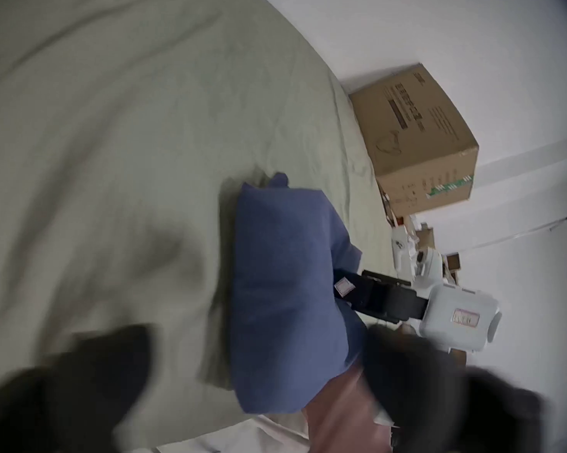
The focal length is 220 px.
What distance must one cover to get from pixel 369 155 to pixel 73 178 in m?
1.016

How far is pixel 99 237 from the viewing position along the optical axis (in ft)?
0.300

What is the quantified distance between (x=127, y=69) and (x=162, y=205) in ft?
0.406

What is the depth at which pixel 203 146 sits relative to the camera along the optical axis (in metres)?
0.168

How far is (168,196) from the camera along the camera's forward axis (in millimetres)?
134

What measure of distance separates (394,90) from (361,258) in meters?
0.989

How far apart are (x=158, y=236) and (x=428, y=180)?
105.4cm

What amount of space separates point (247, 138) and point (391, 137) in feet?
2.910

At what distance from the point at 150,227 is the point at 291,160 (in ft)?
0.685

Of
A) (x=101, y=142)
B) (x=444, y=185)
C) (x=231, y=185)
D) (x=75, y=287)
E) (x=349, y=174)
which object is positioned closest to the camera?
(x=75, y=287)

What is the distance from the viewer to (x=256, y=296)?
13.6 cm

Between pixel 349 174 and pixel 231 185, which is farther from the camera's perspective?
pixel 349 174

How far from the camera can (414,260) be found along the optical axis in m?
0.912

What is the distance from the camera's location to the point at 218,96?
0.196 m

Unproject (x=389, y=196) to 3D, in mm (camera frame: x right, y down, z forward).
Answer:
(525, -145, 1000)

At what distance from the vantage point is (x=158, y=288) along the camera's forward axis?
0.375 feet

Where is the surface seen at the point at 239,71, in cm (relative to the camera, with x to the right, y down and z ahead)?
(-5.2, -20.8, 24.2)

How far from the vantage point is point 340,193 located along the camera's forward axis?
16.09 inches

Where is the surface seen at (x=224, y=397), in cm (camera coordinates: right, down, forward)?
(-4.1, 13.2, 13.0)

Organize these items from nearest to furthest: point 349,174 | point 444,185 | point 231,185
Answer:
point 231,185 → point 349,174 → point 444,185

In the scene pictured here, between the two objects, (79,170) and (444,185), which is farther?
(444,185)

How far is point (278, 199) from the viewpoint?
157 millimetres

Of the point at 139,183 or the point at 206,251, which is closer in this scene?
the point at 139,183
